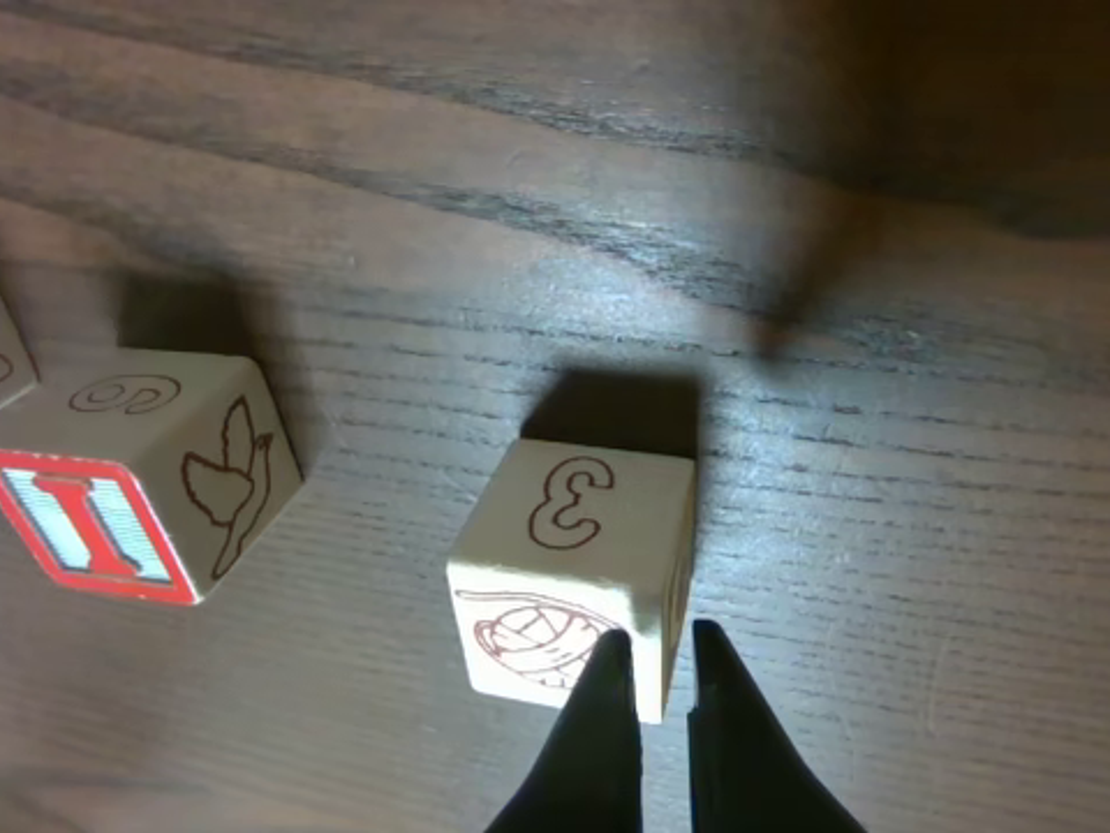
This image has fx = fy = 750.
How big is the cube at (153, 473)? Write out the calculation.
Physical size ≈ 4.1 cm
Opposite edges: (86, 373), (222, 577)
Size in pixels = √((222 - 86)² + (577 - 373)²) = 245 px
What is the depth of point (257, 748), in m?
0.211
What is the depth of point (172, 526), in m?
0.113
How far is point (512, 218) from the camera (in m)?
0.104
